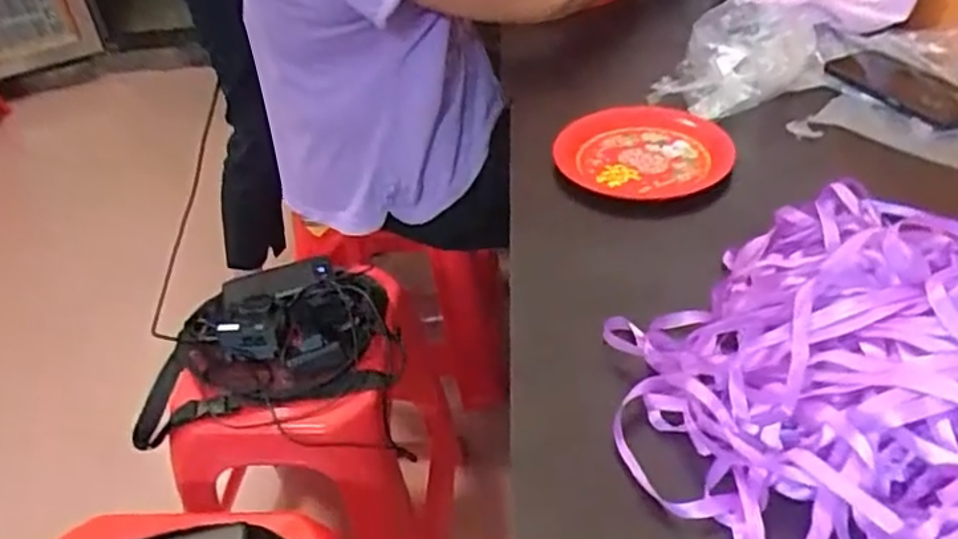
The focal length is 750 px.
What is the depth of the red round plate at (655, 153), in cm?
75.2
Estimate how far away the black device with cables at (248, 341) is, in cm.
100.5
